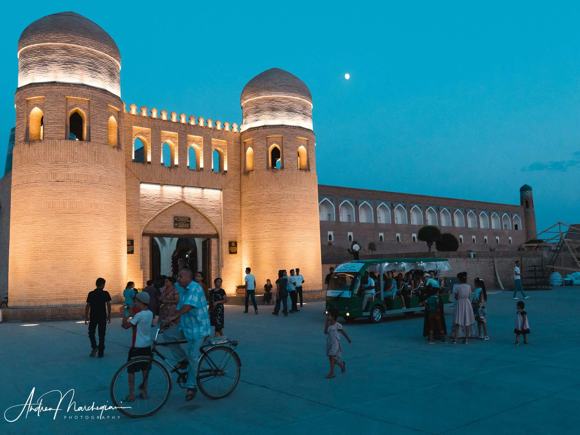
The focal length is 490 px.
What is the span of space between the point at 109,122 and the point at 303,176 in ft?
26.1

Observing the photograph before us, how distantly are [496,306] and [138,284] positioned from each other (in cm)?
1241

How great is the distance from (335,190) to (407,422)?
39.3 metres

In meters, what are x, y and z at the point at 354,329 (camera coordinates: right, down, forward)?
(1.48, 2.58, 11.21)

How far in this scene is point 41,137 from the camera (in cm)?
1672

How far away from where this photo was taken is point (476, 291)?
9.16 m

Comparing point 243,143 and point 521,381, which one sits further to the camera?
point 243,143

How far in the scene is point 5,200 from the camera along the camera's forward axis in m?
19.6

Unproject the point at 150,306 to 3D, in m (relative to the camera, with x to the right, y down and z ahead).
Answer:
(-3.03, 1.93, 10.66)

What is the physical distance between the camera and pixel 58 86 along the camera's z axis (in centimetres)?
1583

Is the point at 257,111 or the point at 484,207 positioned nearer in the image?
the point at 257,111

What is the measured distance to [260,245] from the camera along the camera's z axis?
2022 cm

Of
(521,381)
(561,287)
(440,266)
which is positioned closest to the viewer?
(521,381)

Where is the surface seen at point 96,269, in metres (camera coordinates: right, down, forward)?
(-6.14, 1.67, 15.63)

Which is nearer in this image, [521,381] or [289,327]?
[521,381]

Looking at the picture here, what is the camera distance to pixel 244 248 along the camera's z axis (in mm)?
20813

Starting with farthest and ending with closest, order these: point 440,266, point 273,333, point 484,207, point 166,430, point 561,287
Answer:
point 484,207 > point 561,287 > point 440,266 > point 273,333 > point 166,430

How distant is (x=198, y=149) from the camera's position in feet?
66.7

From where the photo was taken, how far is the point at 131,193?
18.4m

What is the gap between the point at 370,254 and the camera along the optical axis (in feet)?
147

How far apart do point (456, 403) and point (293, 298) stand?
1062cm

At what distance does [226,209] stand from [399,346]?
1311 cm

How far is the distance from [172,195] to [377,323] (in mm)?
10372
